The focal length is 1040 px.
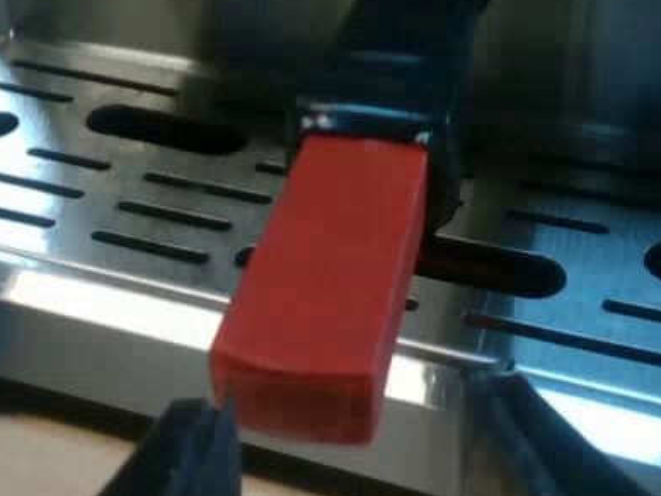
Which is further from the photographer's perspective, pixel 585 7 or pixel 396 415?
pixel 585 7

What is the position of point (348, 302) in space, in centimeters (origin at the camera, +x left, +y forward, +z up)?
(-0.2, 13.2, -0.7)

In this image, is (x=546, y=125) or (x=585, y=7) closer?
(x=585, y=7)

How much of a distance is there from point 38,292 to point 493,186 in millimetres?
135

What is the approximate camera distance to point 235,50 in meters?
0.364

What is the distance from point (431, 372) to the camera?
0.254 metres

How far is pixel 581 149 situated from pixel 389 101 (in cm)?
18.2

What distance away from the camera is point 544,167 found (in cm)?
31.8

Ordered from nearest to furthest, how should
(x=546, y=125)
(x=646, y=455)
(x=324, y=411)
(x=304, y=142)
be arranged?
(x=324, y=411)
(x=304, y=142)
(x=646, y=455)
(x=546, y=125)

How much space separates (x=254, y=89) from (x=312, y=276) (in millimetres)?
233

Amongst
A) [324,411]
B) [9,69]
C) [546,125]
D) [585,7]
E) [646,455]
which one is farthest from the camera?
[9,69]

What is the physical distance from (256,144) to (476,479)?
235 mm

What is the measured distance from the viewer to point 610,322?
263mm

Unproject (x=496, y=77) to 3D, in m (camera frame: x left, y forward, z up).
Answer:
(-0.054, 0.336, 0.055)

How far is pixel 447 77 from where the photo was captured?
0.162m

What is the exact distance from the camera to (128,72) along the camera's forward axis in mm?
371

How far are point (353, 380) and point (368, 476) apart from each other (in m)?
0.148

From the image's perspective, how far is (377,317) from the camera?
13.0cm

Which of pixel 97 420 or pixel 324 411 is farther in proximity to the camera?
pixel 97 420

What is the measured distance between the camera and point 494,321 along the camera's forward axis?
0.875 feet

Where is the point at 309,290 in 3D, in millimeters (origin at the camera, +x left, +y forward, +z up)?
(3, 133, -5)

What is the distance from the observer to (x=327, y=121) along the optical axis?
0.157 m
